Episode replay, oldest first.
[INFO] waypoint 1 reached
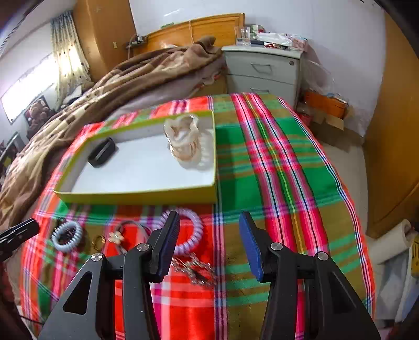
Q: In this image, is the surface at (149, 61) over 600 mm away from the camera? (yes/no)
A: yes
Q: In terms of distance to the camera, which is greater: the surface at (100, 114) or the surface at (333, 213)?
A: surface at (100, 114)
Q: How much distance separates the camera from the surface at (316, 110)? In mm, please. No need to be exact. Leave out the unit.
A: 771
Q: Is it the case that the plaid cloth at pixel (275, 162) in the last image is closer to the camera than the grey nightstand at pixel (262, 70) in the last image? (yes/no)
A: yes
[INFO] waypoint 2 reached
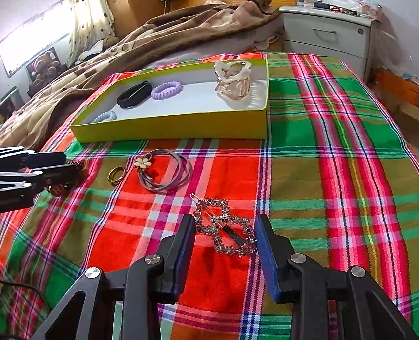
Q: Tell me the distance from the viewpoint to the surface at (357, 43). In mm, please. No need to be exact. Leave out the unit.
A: 506
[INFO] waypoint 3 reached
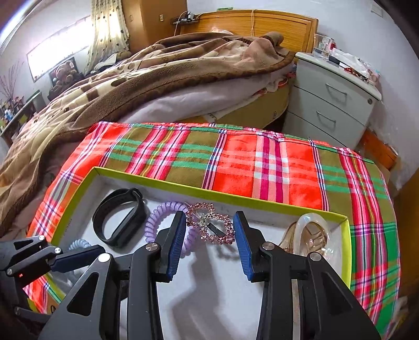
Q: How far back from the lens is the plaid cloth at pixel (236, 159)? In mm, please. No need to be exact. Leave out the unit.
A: 184
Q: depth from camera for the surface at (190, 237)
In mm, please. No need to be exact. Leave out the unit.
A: 132
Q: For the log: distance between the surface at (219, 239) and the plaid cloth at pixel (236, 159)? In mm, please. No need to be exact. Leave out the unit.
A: 95
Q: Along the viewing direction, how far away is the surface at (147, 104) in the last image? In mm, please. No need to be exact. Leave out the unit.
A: 360
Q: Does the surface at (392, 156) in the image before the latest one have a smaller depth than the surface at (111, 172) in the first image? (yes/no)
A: yes
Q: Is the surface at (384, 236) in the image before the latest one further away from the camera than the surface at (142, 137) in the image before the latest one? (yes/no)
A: no
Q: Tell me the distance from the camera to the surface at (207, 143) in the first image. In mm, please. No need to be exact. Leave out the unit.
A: 237
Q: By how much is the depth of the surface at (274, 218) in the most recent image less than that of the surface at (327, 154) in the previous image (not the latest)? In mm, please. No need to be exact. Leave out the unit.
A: 32
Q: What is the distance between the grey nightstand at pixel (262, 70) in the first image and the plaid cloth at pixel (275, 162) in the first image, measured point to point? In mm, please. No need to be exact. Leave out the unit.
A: 687
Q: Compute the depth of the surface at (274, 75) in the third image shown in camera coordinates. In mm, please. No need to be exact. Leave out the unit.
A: 535
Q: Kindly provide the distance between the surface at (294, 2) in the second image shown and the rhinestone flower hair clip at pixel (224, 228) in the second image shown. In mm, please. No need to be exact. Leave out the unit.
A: 1296
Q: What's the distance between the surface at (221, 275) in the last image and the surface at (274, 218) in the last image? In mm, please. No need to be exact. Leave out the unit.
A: 66
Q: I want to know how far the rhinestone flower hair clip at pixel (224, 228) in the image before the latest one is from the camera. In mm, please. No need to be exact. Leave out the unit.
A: 132
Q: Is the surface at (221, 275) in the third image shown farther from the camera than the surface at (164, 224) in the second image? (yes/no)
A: no
